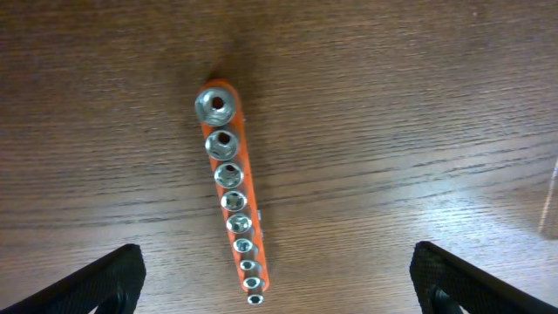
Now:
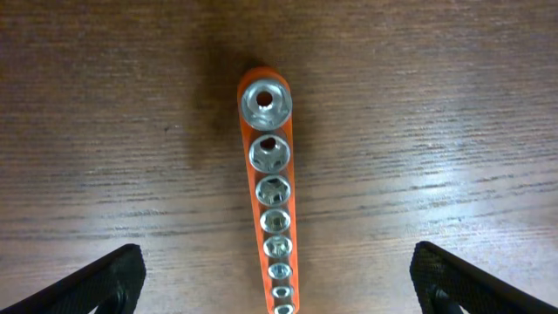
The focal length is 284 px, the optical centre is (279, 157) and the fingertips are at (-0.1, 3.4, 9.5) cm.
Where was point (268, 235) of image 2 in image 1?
[230, 214]
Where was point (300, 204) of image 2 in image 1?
[260, 191]
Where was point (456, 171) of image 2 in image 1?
[394, 157]
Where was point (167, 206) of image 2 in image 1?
[152, 196]
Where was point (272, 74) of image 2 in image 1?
[223, 84]
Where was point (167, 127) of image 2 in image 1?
[147, 130]
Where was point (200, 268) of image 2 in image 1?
[182, 250]
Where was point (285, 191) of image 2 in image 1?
[239, 175]
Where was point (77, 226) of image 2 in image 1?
[80, 215]
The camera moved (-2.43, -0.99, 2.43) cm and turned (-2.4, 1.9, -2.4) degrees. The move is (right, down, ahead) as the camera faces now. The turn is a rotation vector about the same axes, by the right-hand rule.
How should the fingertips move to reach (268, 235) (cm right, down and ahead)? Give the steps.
Same point in image 1: (230, 214)
Lens distortion: small
Without the rotation = (230, 214) rotated by (2.4, -1.9, 2.4) degrees = (219, 200)
Shift in x = 219 - 268 = -49 px
Pixels from centre = 219 - 279 = -60 px
Depth = (focal length × move right - pixels from centre × move ahead) / shift = (284 × (-2.43) - (-60) × 2.43) / (-49) = (-690.12 - (-145.8)) / (-49) = -544.32 / (-49) = 11.1 cm
Right of the camera = (x - centre x) × depth / focal length = (268 - 279) × 11.1 / 284 = -0.4 cm
Down from the camera = (y - centre y) × depth / focal length = (235 - 157) × 11.1 / 284 = 3.0 cm
From the fingertips = (right, down, depth) - fingertips = (-0.4, 3.0, 11.1) - (-0.1, 3.4, 9.5) = (-0.3, -0.4, 1.6) cm
Between the fingers? no
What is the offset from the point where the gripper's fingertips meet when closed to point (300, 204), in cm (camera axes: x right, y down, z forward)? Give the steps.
Same point in image 1: (260, 191)
Lens distortion: small
Without the rotation = (260, 191) rotated by (2.4, -1.9, 2.4) degrees = (249, 178)
Shift in x = 249 - 300 = -51 px
Pixels from centre = 249 - 279 = -30 px
Depth = (focal length × move right - pixels from centre × move ahead) / shift = (284 × (-2.43) - (-30) × 2.43) / (-51) = (-690.12 - (-72.9)) / (-51) = -617.22 / (-51) = 12.1 cm
Right of the camera = (x - centre x) × depth / focal length = (300 - 279) × 12.1 / 284 = 0.9 cm
Down from the camera = (y - centre y) × depth / focal length = (204 - 157) × 12.1 / 284 = 2.0 cm
From the fingertips = (right, down, depth) - fingertips = (0.9, 2.0, 12.1) - (-0.1, 3.4, 9.5) = (1.0, -1.4, 2.6) cm
Between the fingers? no
